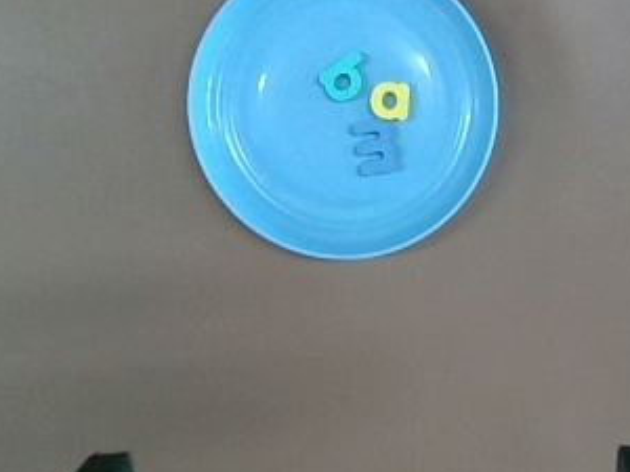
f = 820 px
Need depth of the spot at (166, 403) from the camera.
(A) 58.6 cm
(B) 31.1 cm
(A) 58.6 cm

Given 37 cm, is the spot at (509, 328) nearer the camera than that?
(A) Yes
(B) No
(B) No

what is distance of the spot at (469, 137) to the camera
(A) 37.1 cm
(B) 26.4 cm
(C) 52.2 cm
(C) 52.2 cm

If I'm looking through this camera, how far away is the spot at (219, 256)?
(A) 117.4 cm
(B) 56.6 cm
(C) 13.1 cm
(D) 27.2 cm
(B) 56.6 cm

How far away does the spot at (82, 445) sit from the point where this was shot?
(A) 113.5 cm
(B) 59.8 cm
(C) 31.5 cm
(B) 59.8 cm

For this image, determine the depth of the spot at (523, 309).
(A) 54.5 cm
(B) 84.6 cm
(A) 54.5 cm

